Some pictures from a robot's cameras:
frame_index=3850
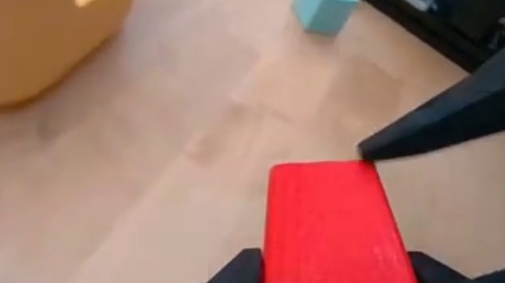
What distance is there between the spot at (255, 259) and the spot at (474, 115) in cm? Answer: 7 cm
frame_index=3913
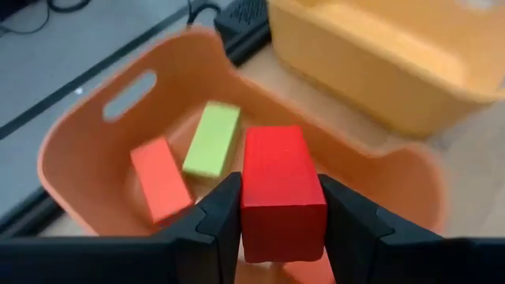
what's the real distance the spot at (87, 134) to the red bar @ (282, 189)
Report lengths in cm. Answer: 14 cm
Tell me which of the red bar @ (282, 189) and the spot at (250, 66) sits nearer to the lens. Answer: The red bar @ (282, 189)
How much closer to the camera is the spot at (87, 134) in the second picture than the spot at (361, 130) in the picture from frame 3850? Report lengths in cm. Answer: 14 cm
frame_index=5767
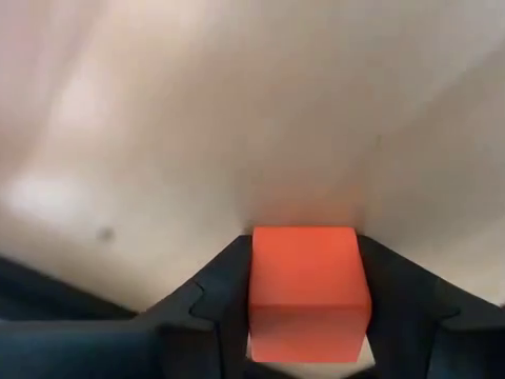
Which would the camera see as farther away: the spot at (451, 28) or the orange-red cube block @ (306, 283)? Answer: The orange-red cube block @ (306, 283)
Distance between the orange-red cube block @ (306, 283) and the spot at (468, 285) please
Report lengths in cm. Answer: 6 cm
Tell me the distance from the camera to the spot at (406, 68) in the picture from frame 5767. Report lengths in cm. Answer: 6 cm
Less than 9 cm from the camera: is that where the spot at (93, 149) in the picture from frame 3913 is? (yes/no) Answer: No
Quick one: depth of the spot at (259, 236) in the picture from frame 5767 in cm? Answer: 9 cm
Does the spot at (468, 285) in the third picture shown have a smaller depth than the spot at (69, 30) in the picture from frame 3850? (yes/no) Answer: Yes
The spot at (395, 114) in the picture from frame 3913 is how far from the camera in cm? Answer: 21 cm
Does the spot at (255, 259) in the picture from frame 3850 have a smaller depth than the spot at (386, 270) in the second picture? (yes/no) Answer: No
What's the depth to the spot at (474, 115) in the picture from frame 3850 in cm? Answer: 12 cm
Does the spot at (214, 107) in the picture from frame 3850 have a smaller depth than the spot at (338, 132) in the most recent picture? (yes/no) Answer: No
